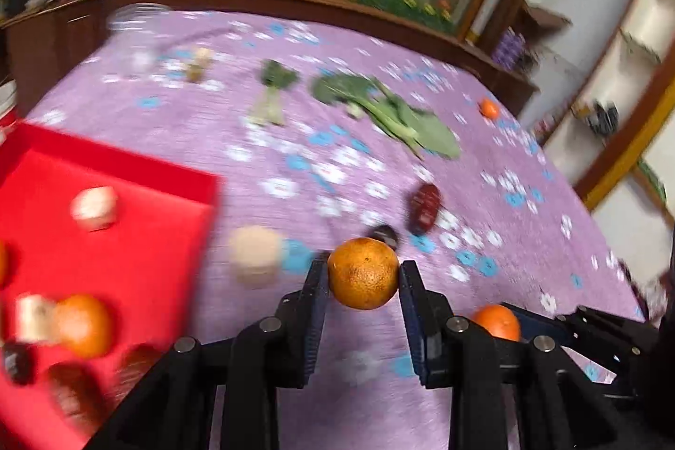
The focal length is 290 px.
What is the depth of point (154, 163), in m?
0.159
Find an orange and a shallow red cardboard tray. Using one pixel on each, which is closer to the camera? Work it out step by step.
Orange: pixel (363, 265), depth ≈ 11.7 cm
Shallow red cardboard tray: pixel (141, 263), depth ≈ 13.9 cm
Comparison: 11.7 < 13.9
Closer: orange
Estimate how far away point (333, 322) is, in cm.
16.8
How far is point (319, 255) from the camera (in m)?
0.197
